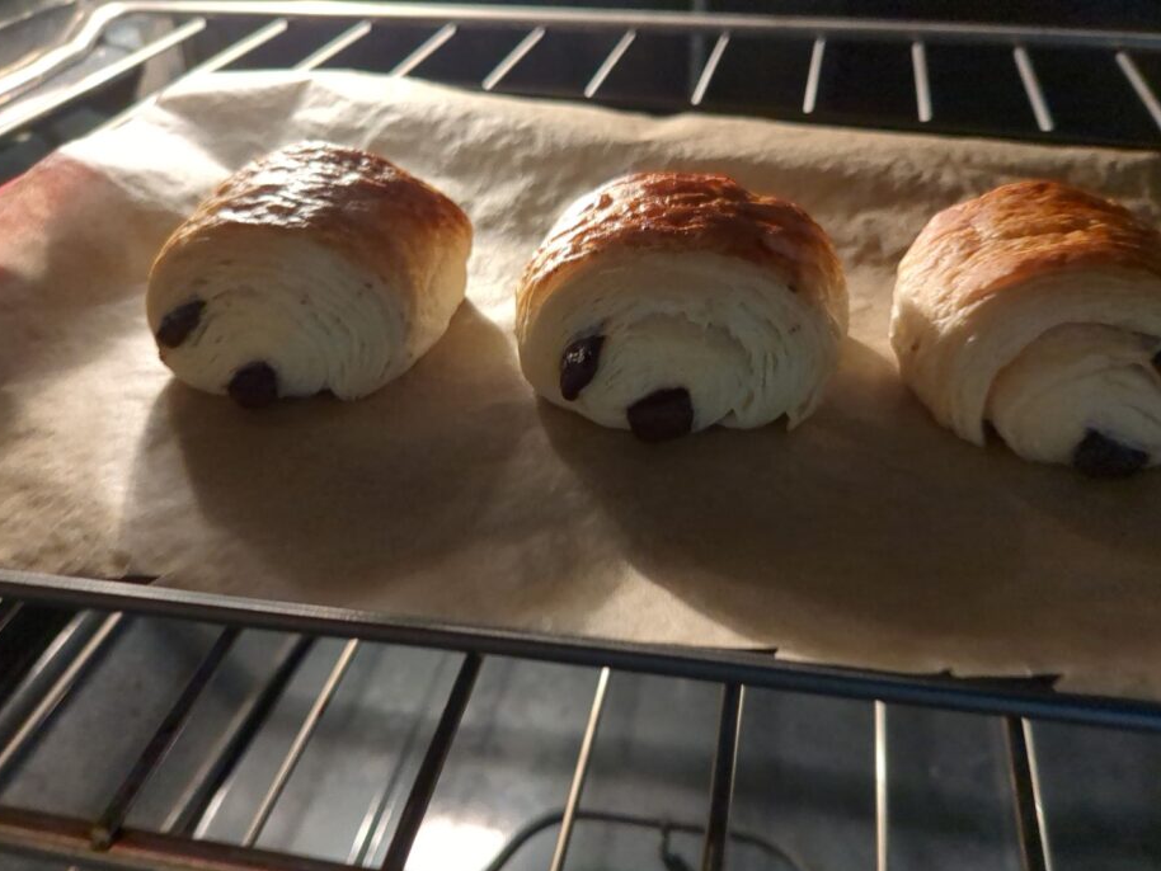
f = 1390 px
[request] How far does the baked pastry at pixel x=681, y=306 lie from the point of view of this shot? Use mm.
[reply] 333 mm from the camera.
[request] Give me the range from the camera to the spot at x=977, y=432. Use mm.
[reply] Estimated at 337 mm.
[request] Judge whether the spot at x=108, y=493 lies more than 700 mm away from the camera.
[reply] no
